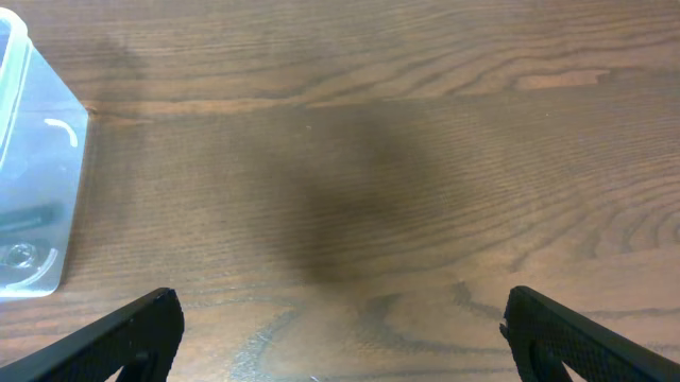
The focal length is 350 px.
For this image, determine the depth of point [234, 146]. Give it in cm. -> 30.5 cm
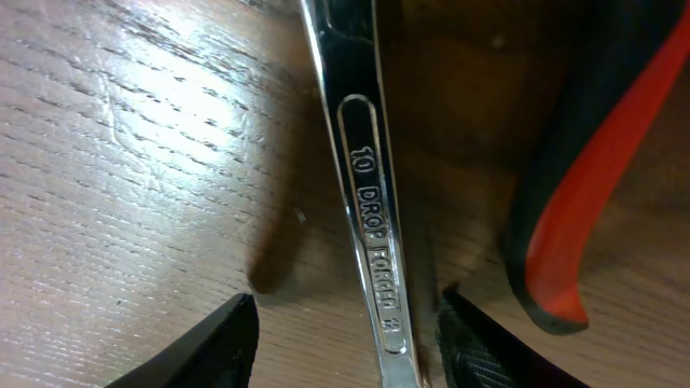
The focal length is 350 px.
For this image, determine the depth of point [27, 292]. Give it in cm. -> 10.6 cm
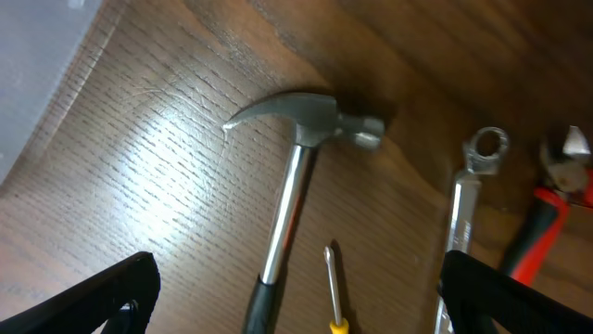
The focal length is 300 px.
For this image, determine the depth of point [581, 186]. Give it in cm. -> 13.5 cm
